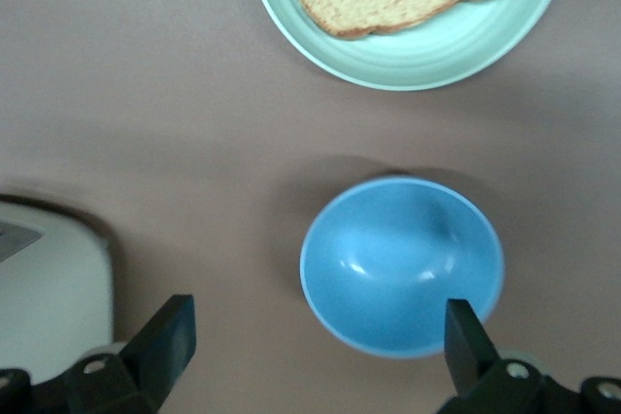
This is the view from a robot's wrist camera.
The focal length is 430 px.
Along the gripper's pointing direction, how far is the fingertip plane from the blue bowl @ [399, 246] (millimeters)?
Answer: Approx. 165 millimeters
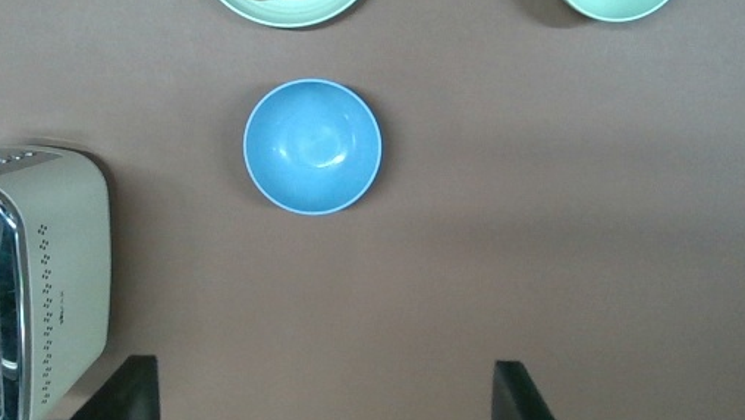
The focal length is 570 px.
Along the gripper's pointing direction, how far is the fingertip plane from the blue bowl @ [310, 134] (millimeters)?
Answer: Approx. 441 millimeters
